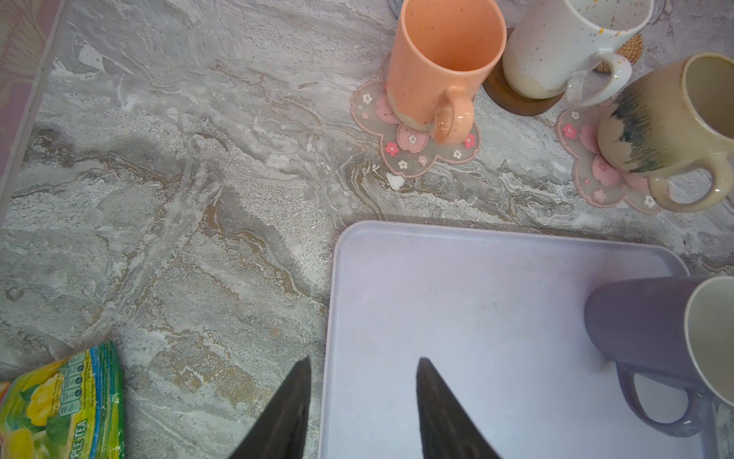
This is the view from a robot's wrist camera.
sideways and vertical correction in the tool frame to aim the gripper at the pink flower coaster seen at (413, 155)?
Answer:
5.9 cm to the right, then 2.3 cm up
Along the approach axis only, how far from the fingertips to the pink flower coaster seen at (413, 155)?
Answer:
23.1 cm
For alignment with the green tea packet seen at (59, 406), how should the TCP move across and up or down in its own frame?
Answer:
23.5 cm to the left, then 11.9 cm down
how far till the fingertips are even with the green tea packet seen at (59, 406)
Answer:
6.1 cm
